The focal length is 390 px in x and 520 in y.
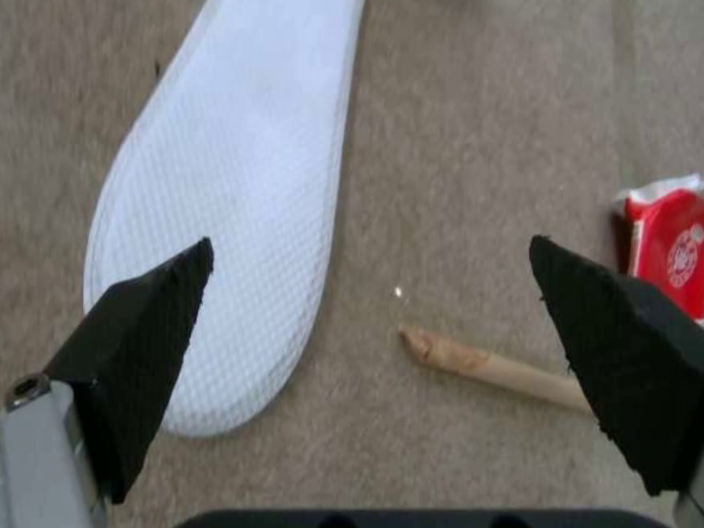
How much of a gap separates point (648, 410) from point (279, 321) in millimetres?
157

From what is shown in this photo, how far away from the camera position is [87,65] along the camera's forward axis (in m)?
0.193

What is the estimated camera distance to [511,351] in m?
0.287

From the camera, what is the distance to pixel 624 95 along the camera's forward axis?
0.444m

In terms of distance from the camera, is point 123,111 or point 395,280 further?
point 395,280

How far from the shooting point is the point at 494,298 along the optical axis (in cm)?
29.0

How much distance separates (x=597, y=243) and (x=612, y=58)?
7.78 inches

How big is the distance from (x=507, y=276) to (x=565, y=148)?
0.452ft

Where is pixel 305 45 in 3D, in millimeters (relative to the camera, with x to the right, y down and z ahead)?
(-30, -105, 249)

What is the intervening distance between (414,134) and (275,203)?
121 millimetres

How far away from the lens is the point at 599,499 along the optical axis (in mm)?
297

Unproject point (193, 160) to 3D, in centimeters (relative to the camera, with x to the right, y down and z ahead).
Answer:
(-8.3, -4.1, 20.3)

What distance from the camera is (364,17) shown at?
288 millimetres

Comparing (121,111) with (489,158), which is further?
(489,158)

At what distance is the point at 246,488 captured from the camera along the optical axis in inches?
7.46

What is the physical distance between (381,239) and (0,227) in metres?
0.194

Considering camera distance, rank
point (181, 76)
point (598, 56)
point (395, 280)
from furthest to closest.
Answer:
point (598, 56)
point (395, 280)
point (181, 76)

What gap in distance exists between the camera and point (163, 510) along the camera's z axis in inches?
6.77

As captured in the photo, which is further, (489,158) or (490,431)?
(489,158)

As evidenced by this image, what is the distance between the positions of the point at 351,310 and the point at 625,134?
37.3 centimetres

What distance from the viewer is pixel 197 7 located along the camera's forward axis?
0.228 m

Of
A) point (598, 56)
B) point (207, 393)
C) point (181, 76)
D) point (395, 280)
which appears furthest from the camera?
point (598, 56)

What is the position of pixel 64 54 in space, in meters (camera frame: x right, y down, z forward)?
(-0.144, -0.079, 0.190)
